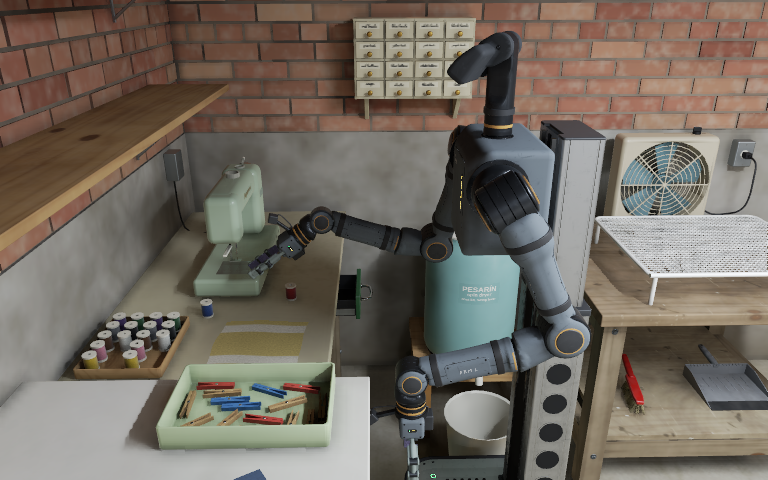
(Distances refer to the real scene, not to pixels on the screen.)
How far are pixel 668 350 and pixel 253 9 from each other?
2.122 meters

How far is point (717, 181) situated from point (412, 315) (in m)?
1.385

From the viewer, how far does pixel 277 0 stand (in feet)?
6.977

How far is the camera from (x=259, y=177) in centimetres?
196.0

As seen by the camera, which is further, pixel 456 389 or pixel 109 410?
pixel 456 389

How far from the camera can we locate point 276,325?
157.5 cm

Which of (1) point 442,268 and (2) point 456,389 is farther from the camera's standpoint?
(2) point 456,389

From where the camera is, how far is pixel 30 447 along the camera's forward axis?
1.046 m

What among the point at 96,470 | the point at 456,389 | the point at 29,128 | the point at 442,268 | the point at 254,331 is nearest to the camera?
the point at 96,470

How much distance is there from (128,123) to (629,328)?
219.3cm

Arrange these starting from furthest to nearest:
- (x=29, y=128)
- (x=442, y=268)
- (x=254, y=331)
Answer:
(x=442, y=268), (x=254, y=331), (x=29, y=128)

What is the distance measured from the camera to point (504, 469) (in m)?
1.741

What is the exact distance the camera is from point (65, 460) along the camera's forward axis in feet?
3.337

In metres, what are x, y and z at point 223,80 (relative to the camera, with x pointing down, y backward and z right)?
(-0.603, -2.237, -0.607)

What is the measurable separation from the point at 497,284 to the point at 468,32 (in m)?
0.881

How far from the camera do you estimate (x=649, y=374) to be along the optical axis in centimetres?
230.4

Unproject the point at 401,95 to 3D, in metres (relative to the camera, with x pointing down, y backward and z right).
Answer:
(-0.520, -2.128, 0.063)

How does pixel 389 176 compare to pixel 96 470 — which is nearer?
pixel 96 470

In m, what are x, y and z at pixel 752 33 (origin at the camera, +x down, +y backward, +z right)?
(-0.769, -2.203, 1.373)

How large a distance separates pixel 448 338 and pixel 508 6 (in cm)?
122.9

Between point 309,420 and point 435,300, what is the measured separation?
112.8 cm

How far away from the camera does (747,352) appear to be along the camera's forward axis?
2757mm

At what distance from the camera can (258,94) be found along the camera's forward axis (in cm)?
225.4
